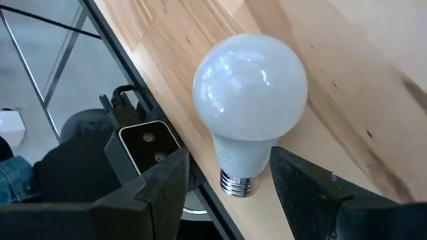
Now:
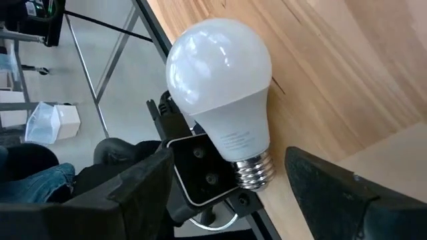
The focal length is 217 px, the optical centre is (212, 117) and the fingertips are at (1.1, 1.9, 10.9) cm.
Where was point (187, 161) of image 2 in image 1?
[138, 144]
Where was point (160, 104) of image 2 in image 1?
[112, 98]
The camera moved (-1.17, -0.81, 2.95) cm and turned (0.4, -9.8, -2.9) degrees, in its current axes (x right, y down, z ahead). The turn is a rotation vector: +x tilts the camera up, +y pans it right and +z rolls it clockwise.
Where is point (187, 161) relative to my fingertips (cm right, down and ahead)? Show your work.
In image 1: (138, 144)
Lens distortion: small
Corrected for the turn = (138, 144) rotated by (-0.4, 9.8, 2.9) degrees = (176, 142)
Shift in y = 142 - 161 = -19 px
Pixels from centre = 142 - 117 = 25 px
Depth = (focal length * move down - pixels from centre * move ahead) / shift = (217 * (-0.81) - 25 * 2.95) / (-19) = (-175.77 - 73.75) / (-19) = -249.52 / (-19) = 13.1 cm
Right of the camera = (x - centre x) * depth / focal length = (187 - 212) * 13.1 / 217 = -1.5 cm
Down from the camera = (y - centre y) * depth / focal length = (161 - 117) * 13.1 / 217 = 2.7 cm
Offset = (right, down, depth) - fingertips = (-1.5, 2.7, 13.1) - (1.1, 1.9, 10.9) = (-2.6, 0.8, 2.2) cm
Would closing now pinch that exact spot? no
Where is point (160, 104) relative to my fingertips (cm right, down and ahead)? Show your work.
In image 1: (112, 98)
Lens distortion: small
Corrected for the turn = (112, 98) rotated by (-0.4, 9.8, 2.9) degrees = (155, 97)
Shift in y = 97 - 104 = -7 px, too small to triangulate
Estimated depth: about 16.8 cm
Right of the camera = (x - centre x) * depth / focal length = (160 - 212) * 16.8 / 217 = -4.0 cm
Down from the camera = (y - centre y) * depth / focal length = (104 - 117) * 16.8 / 217 = -1.0 cm
Offset = (right, down, depth) - fingertips = (-4.0, -1.0, 16.8) - (1.1, 1.9, 10.9) = (-5.1, -2.9, 5.9) cm
Would closing now pinch that exact spot? no
